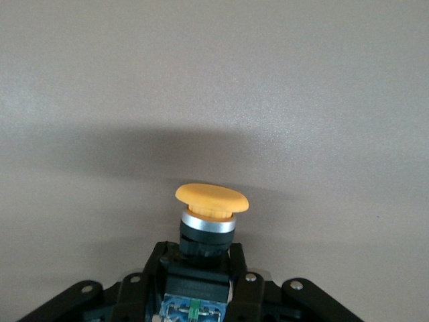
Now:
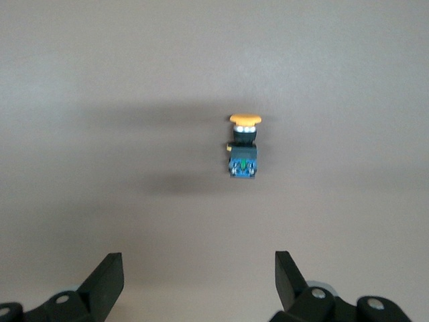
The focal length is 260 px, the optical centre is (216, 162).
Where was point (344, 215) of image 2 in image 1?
out of view
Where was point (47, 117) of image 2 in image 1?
out of view
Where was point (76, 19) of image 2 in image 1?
out of view
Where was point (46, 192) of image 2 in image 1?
out of view
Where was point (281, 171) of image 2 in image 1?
hidden
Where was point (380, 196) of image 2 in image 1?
out of view
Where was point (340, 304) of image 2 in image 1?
on the gripper
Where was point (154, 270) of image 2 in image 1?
out of view
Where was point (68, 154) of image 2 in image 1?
out of view
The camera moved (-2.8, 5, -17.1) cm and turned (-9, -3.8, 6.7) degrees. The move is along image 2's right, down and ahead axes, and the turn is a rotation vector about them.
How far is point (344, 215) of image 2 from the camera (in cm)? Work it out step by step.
In image 1: out of view, so can't triangulate
Estimated depth ≈ 37.5 cm
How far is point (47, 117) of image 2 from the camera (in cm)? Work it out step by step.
In image 1: out of view, so can't triangulate
Estimated depth ≈ 35.8 cm
